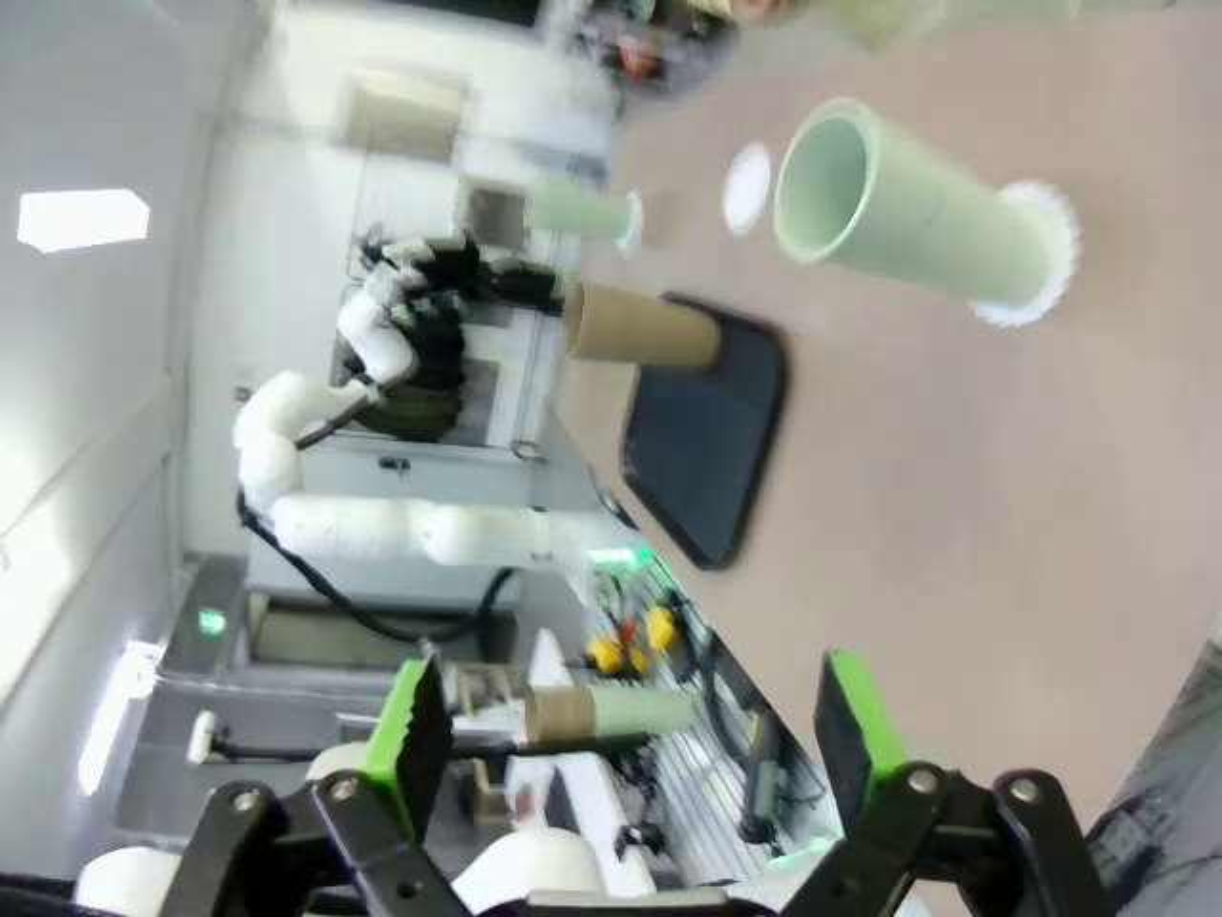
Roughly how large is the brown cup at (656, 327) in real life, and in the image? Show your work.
Physical size ~ 17.7 cm
Opposite edges: (561, 318), (721, 334)
Apparent size = sqrt((721 - 561)**2 + (334 - 318)**2) = 161 px
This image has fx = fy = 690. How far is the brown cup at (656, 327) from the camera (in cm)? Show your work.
Distance from the camera = focal length * physical size / apparent size = 690 * 17.7 / 161 = 75.9 cm
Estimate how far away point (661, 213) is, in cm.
94.1
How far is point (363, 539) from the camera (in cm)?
112.6
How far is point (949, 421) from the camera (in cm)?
43.2
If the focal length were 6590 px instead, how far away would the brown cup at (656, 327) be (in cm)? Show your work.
Distance from the camera = focal length * physical size / apparent size = 6590 * 17.7 / 161 = 724.5 cm
